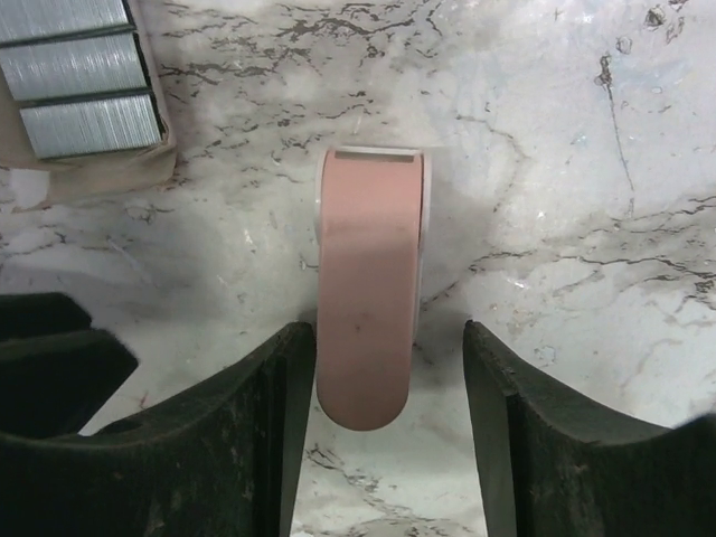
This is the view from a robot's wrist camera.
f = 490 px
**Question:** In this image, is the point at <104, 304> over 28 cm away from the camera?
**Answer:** No.

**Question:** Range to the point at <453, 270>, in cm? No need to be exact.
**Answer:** 14 cm.

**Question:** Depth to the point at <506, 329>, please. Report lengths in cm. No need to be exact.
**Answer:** 15 cm.

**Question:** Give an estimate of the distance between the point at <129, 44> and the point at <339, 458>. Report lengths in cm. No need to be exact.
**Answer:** 14 cm.

